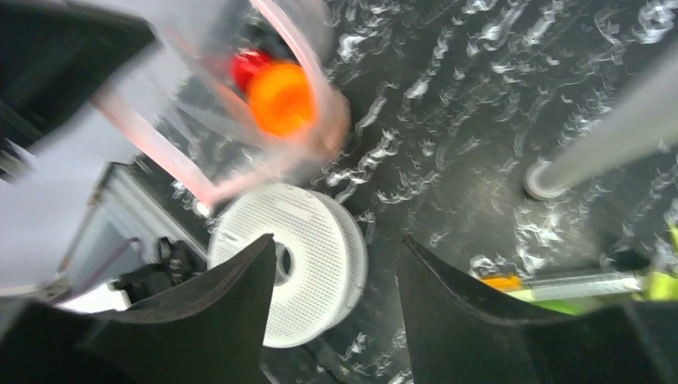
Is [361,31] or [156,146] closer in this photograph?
[156,146]

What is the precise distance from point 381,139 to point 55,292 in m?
0.687

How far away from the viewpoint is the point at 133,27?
179 mm

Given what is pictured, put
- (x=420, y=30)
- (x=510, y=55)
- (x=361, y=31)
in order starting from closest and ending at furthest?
(x=510, y=55)
(x=420, y=30)
(x=361, y=31)

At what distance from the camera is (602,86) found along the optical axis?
1.217ft

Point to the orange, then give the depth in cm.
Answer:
(280, 98), 36.0 cm

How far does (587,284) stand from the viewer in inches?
11.48

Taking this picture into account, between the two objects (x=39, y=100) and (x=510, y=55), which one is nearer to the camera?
(x=39, y=100)

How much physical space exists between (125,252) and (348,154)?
45.2 centimetres

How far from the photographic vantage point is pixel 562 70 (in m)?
0.387

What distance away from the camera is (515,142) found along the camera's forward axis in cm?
39.8

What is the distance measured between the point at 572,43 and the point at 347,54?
0.892 ft

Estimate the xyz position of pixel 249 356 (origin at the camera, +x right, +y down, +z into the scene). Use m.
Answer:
(-0.028, 0.050, 0.107)

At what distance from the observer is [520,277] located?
384 mm

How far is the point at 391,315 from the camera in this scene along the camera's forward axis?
43.4 centimetres

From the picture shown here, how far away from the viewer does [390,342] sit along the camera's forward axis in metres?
0.432

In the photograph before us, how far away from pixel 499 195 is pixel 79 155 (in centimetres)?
66.5

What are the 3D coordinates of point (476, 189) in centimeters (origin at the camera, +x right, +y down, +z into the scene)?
(16.2, -0.8, 41.0)
